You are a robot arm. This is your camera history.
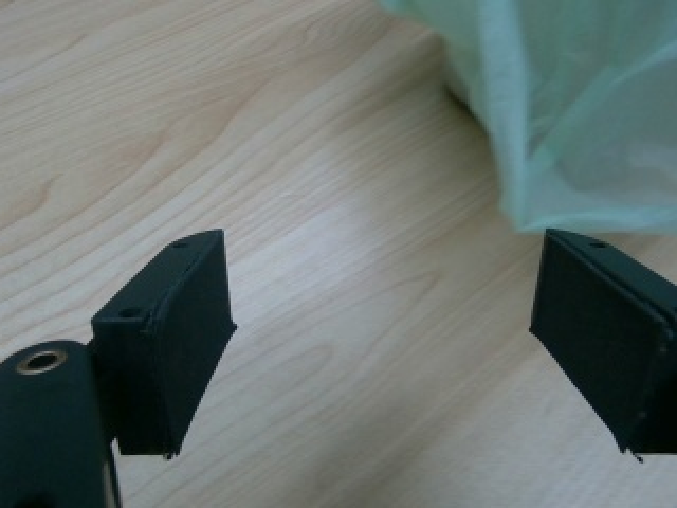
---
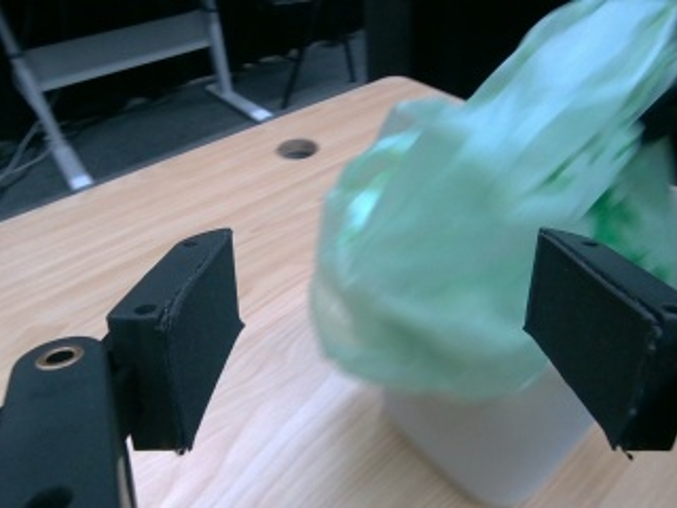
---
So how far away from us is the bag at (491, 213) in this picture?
6.0 inches.
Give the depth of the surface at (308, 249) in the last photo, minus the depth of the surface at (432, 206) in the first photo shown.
9.1 inches.
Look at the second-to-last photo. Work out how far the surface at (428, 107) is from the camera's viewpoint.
8.7 inches.
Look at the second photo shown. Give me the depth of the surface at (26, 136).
74.5 inches.
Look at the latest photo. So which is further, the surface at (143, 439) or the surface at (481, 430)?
The surface at (481, 430).
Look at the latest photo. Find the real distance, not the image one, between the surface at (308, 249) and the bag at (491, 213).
10.9 inches.
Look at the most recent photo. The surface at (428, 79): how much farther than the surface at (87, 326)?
41.1 inches.
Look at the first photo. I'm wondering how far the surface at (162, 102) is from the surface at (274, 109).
2.1 inches.
